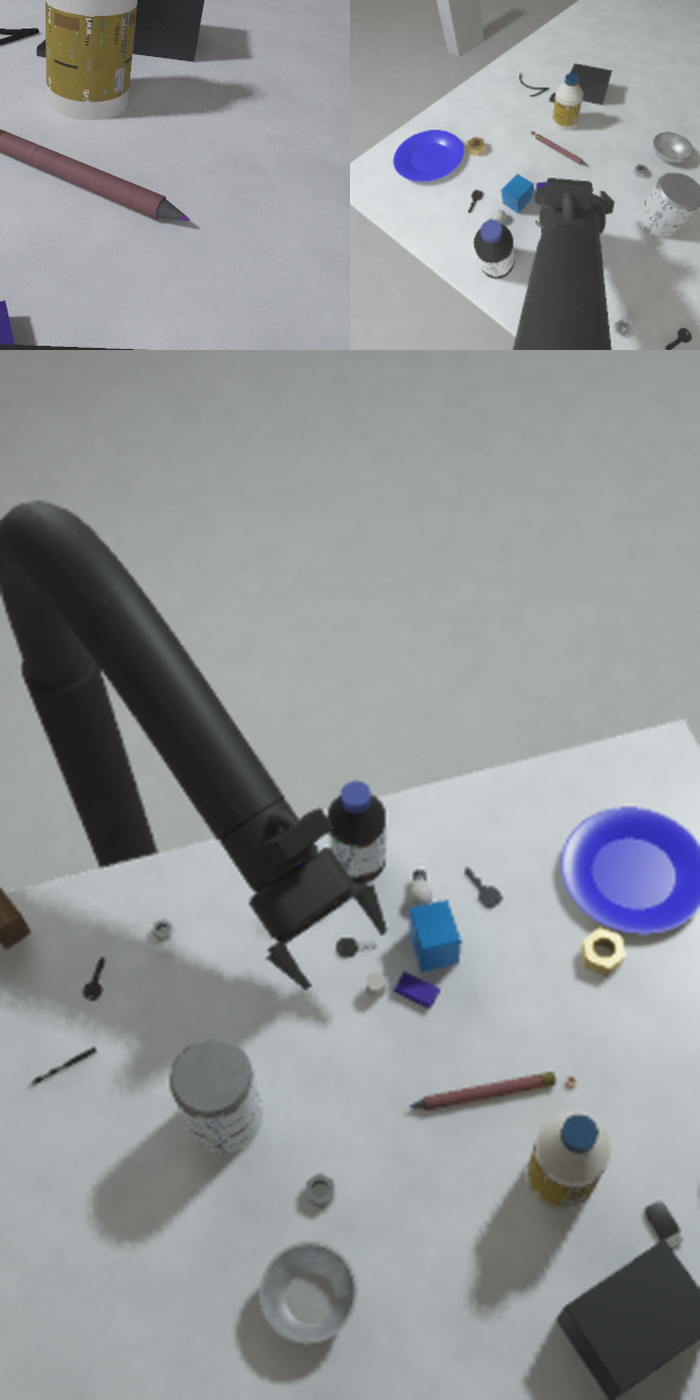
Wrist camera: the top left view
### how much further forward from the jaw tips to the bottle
215 millimetres

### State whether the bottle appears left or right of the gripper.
left

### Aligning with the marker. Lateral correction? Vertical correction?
34 millimetres to the left, 4 millimetres up

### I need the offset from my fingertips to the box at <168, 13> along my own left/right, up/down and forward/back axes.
29 millimetres to the right, 119 millimetres up, 340 millimetres forward

